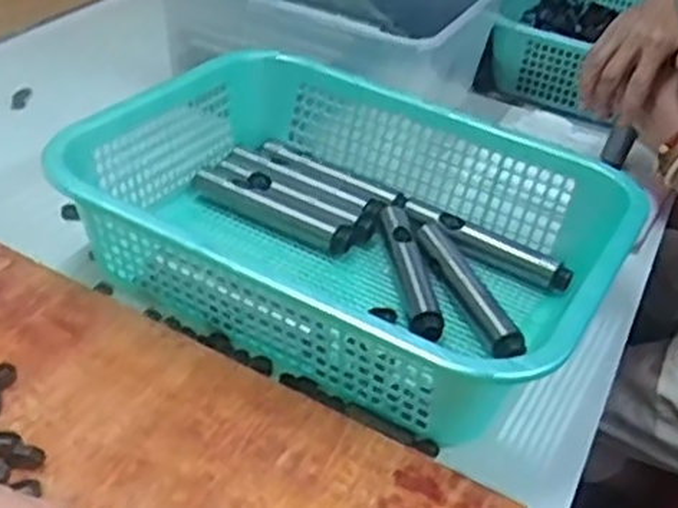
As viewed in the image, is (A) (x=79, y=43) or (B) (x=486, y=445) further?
(A) (x=79, y=43)

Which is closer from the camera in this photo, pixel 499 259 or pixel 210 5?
pixel 499 259

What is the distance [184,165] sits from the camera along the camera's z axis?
734mm

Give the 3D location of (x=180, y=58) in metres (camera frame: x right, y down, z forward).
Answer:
(-0.164, -0.203, 0.872)

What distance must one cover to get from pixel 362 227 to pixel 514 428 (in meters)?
0.217

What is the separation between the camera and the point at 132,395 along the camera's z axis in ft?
1.749

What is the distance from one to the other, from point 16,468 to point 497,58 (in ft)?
2.401

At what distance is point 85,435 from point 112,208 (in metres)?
0.146

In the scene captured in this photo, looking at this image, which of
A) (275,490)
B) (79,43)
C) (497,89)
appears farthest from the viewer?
(497,89)

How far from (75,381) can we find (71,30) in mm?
497

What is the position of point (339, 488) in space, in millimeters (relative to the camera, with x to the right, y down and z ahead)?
(0, 137, 493)

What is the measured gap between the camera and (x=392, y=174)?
2.474 ft

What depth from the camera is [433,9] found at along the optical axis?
3.546ft

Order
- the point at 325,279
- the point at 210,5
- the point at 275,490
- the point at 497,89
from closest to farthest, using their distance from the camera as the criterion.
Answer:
the point at 275,490, the point at 325,279, the point at 210,5, the point at 497,89

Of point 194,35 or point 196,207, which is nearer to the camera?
point 196,207

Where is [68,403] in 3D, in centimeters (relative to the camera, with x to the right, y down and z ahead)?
(-16.8, 9.3, 52.1)

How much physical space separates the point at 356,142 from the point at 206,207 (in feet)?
0.484

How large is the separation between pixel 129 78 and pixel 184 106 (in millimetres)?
198

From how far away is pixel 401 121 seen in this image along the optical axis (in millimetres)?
738

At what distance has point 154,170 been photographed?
692 millimetres

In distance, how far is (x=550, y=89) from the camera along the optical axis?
3.275ft

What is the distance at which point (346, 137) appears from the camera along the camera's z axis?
0.764m

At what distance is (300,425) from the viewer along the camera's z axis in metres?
0.529
